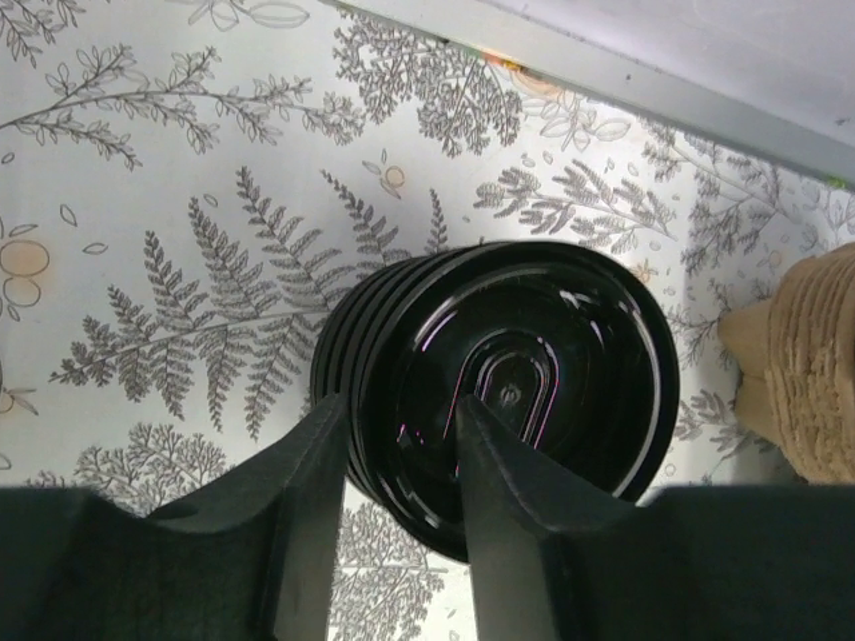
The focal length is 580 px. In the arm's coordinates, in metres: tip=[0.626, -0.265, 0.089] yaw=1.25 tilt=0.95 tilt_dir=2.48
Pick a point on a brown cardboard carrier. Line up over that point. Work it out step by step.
Brown cardboard carrier: at (852, 347)
Going straight down, the gripper lands at: (404, 399)
Error right in the picture ~ 0.179 m
Error up in the picture ~ 0.011 m
Picture right, in the arm's axes = (cos(yaw), sin(yaw)) = (cos(1.25), sin(1.25)) = (0.315, 0.949)
Picture up, in the arm's axes = (-sin(yaw), cos(yaw)) = (-0.949, 0.315)
Move = error right * picture right + error up * picture up = 0.179 * (0.315, 0.949) + 0.011 * (-0.949, 0.315) = (0.046, 0.173) m
New position = tip + move = (0.626, -0.265) + (0.046, 0.173) = (0.672, -0.092) m
Length of the move = sqrt(0.046**2 + 0.173**2) = 0.179 m
Lined up before moving (within 0.02 m)? 0.179 >= 0.02, so no
